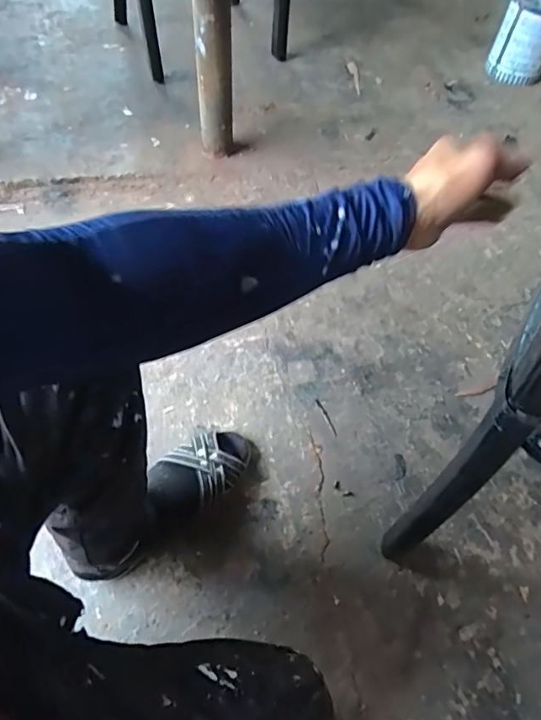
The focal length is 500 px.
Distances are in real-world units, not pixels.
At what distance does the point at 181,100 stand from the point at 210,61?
37.3cm

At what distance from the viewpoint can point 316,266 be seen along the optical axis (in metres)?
0.346

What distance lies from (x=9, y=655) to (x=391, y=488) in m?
0.526

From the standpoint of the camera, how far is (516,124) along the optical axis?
4.123 ft

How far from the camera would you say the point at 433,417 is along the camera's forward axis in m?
0.818

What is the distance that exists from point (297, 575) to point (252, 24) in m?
1.544

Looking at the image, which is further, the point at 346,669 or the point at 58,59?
the point at 58,59

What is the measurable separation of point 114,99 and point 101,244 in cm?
114.5

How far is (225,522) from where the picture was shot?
727 millimetres

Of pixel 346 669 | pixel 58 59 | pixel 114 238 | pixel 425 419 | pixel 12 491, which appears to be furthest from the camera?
pixel 58 59

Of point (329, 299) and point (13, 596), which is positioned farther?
point (329, 299)

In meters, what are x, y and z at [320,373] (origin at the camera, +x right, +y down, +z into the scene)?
(0.085, 0.021, 0.850)

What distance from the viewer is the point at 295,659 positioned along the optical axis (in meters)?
0.526

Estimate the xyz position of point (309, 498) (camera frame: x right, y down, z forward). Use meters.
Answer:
(0.057, 0.201, 0.744)

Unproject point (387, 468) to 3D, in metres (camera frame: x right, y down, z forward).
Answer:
(0.178, 0.163, 0.768)

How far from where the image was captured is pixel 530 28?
4.072 feet

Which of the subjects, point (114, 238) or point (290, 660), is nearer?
point (114, 238)

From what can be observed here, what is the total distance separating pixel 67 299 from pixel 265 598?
0.554 m

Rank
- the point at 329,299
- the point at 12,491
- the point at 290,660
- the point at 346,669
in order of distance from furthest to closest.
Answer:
1. the point at 329,299
2. the point at 346,669
3. the point at 290,660
4. the point at 12,491

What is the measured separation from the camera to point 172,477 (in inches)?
28.03

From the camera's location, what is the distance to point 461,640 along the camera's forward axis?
2.154 feet

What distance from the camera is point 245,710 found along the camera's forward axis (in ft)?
1.487

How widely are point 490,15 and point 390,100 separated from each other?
0.638 meters
